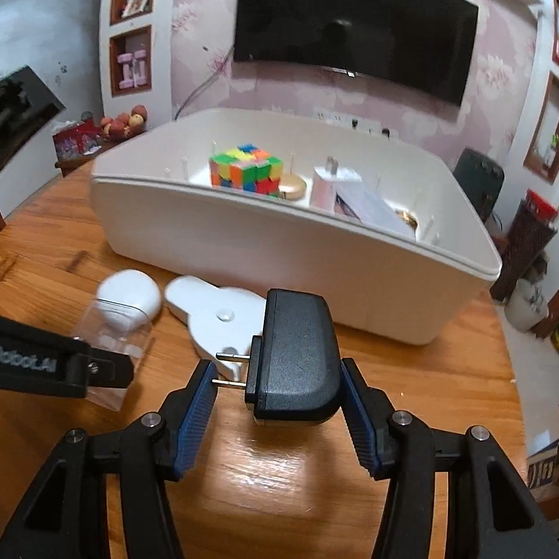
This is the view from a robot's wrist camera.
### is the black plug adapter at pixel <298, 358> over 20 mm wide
yes

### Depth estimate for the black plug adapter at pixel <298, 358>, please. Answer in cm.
Looking through the camera, the black plug adapter at pixel <298, 358> is about 11.0 cm away.

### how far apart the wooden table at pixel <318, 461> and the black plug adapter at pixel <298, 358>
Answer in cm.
A straight line from the wooden table at pixel <318, 461> to the black plug adapter at pixel <298, 358> would be 7.1 cm long.

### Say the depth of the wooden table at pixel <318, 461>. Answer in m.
The camera sees the wooden table at pixel <318, 461> at a depth of 0.131 m.

